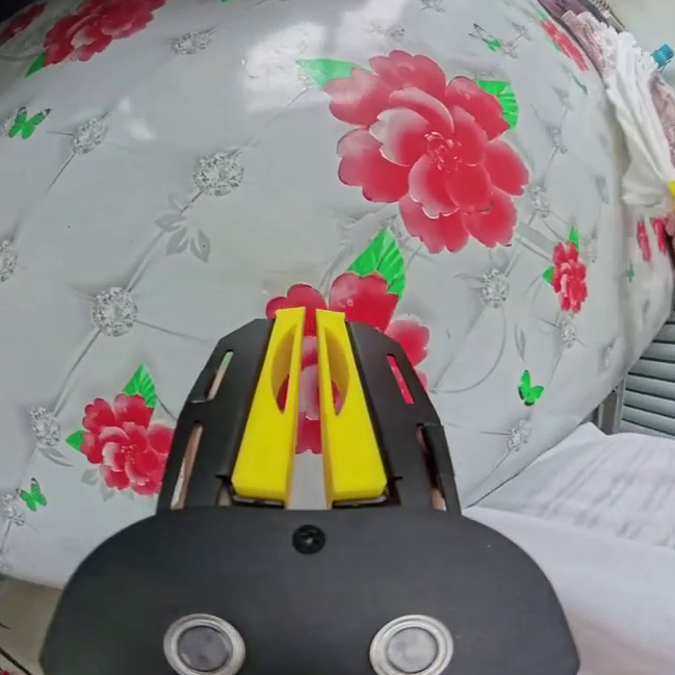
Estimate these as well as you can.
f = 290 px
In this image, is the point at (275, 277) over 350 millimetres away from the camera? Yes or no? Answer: no
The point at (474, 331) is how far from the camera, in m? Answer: 0.216 metres
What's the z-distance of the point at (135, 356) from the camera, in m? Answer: 0.160 metres
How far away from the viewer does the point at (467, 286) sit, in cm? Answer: 21.1 centimetres
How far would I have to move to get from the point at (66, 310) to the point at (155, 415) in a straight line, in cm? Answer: 9.6 centimetres
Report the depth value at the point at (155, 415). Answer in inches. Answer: 6.5 inches
